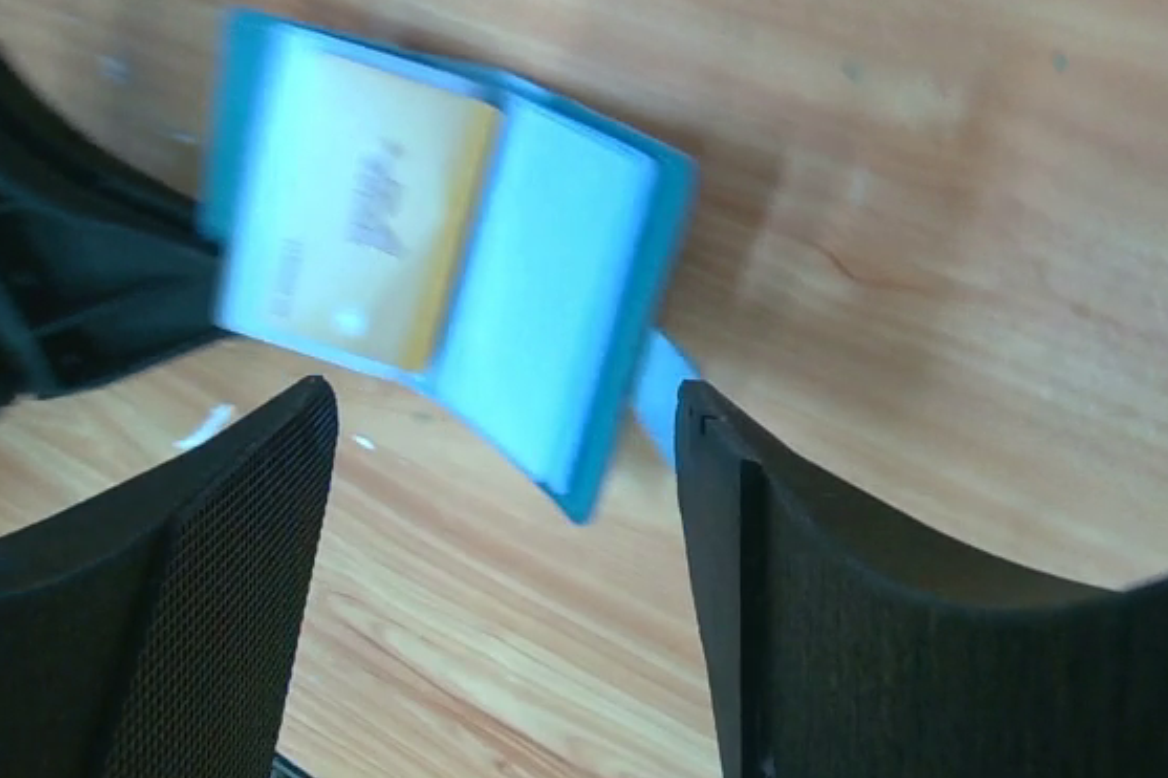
(1) What's the gold card at x=380, y=141's width? I need it in mm.
Solution: 63 mm
(2) From this vantage point, how far off is the gold card at x=380, y=141? I need it in mm.
Solution: 251 mm
